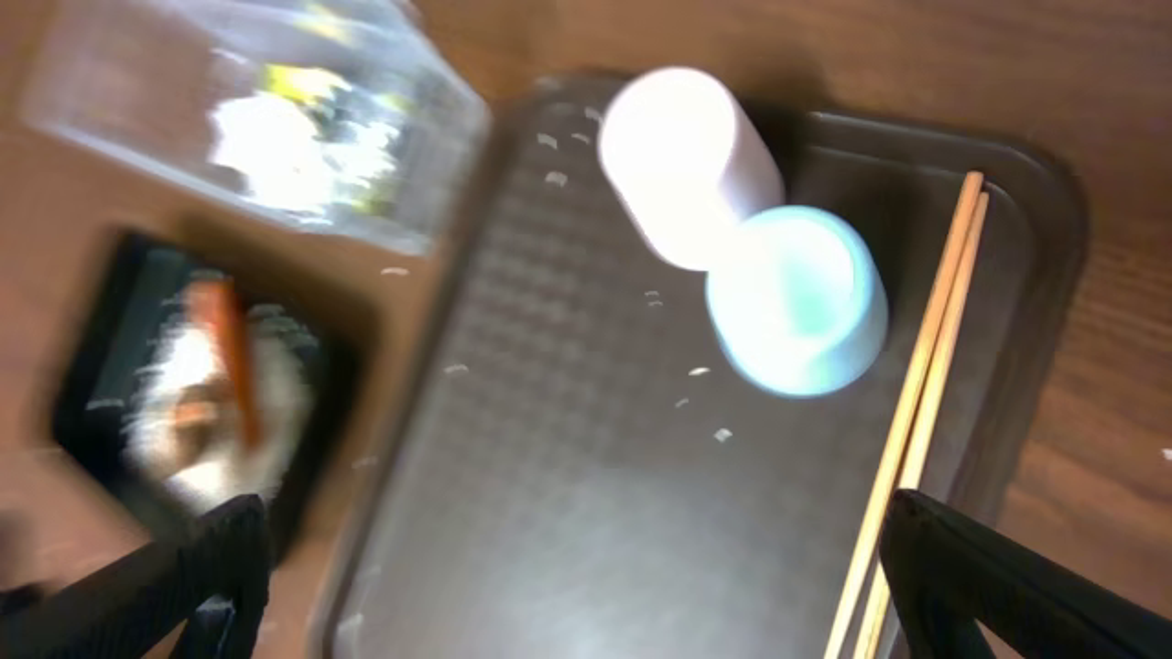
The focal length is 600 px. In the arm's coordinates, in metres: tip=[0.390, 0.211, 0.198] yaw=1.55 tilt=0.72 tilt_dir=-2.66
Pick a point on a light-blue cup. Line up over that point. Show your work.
Light-blue cup: pixel (795, 286)
Going straight down, the gripper lands at: (753, 476)
Gap right in the picture ~ 0.029 m
Gap up in the picture ~ 0.070 m
Picture right, in the arm's axes = (cos(yaw), sin(yaw)) = (cos(1.55), sin(1.55)) = (0.021, 1.000)
Picture up, in the arm's axes = (-sin(yaw), cos(yaw)) = (-1.000, 0.021)
Move = gap right * picture right + gap up * picture up = 0.029 * (0.021, 1.000) + 0.070 * (-1.000, 0.021) = (-0.069, 0.030) m
New position = tip + move = (0.390, 0.211) + (-0.069, 0.030) = (0.321, 0.241) m
Length of the move = sqrt((-0.069)**2 + 0.030**2) = 0.075 m
Lined up before the move (within 0.02 m)? 0.075 >= 0.02, so no
